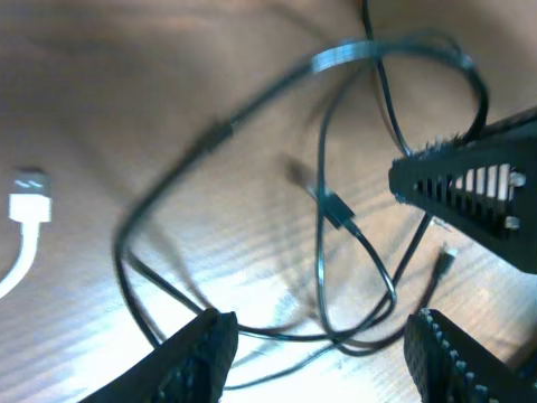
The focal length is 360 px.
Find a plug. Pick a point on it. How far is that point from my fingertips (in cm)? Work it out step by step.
Where the fingertips would meet: at (319, 330), depth: about 9.5 cm
Plug: at (30, 202), depth: about 19.3 cm
Ahead = object depth - fingertip depth = 19.3 - 9.5 = 9.8 cm
Right of the fingertips: about -15.6 cm
Down from the fingertips: about -3.4 cm
Distance = sqrt(ahead^2 + right^2 + down^2) = sqrt(9.8^2 + (-15.6)^2 + (-3.4)^2) = 18.7 cm
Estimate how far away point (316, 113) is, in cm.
27.6
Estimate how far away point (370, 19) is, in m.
0.30
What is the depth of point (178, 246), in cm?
23.0
